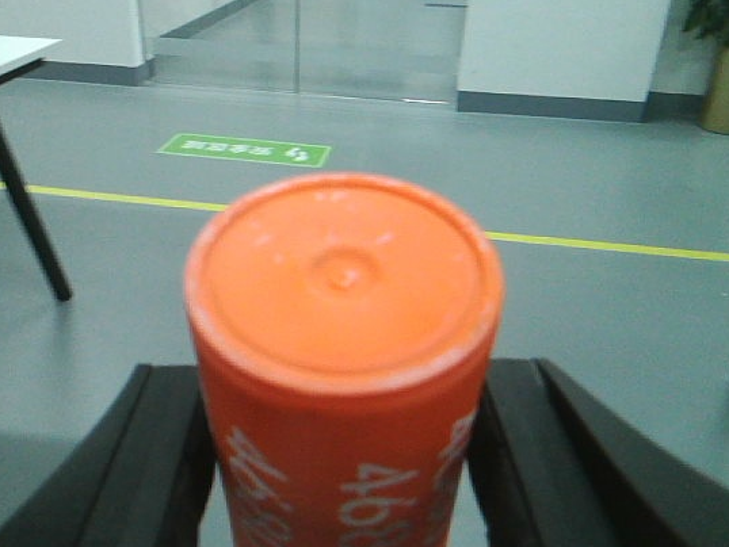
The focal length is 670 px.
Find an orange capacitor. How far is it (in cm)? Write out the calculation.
Pixel: (343, 293)
Endpoints: (201, 372), (484, 372)
Apparent span = 484 − 201 = 283 px
True span ≈ 3.7 cm
Distance = focal length × true span ÷ apparent span = 670 × 3.7 ÷ 283 = 8.8 cm
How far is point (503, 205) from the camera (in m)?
2.571
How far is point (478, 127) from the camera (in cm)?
349.4
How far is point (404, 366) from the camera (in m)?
0.080
